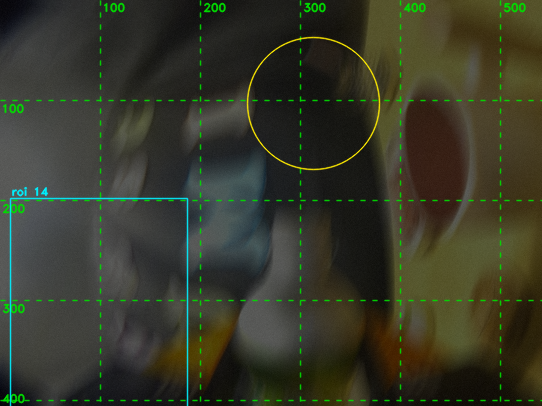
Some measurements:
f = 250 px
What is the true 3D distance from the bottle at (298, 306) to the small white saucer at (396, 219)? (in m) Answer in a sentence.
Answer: The small white saucer at (396, 219) lies at a distance from the bottle at (298, 306) of about 0.350 meters.
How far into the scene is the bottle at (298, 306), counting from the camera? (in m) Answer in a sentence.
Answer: Looking through the camera, the bottle at (298, 306) is about 0.096 meters away.
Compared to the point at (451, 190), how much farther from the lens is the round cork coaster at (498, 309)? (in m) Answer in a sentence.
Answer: The distance from the camera to the round cork coaster at (498, 309) minus the distance to the point at (451, 190) comes out to 0.021 meters.
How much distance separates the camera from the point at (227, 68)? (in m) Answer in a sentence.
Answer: The distance between the camera and the point at (227, 68) comes out to 0.850 meters.
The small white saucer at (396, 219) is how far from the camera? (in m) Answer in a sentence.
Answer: Looking through the camera, the small white saucer at (396, 219) is about 0.382 meters away.
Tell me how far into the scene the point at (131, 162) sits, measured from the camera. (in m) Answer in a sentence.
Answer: The point at (131, 162) lies at roughly 0.956 meters from the camera.
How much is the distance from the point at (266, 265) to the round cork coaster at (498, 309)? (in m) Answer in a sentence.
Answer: The distance of the point at (266, 265) from the round cork coaster at (498, 309) is about 0.593 meters.
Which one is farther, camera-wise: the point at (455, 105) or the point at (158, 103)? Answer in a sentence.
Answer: Looking at the point at (455, 105) and the point at (158, 103), the one further back is the point at (158, 103).
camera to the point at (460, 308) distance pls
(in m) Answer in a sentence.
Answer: In camera coordinates, the point at (460, 308) has a depth of 0.183 meters.
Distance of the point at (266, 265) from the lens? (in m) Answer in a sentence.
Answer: Seen from the camera, the point at (266, 265) lies at a depth of 0.667 meters.
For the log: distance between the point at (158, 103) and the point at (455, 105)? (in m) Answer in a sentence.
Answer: The point at (158, 103) and the point at (455, 105) sit about 1.180 meters from each other.
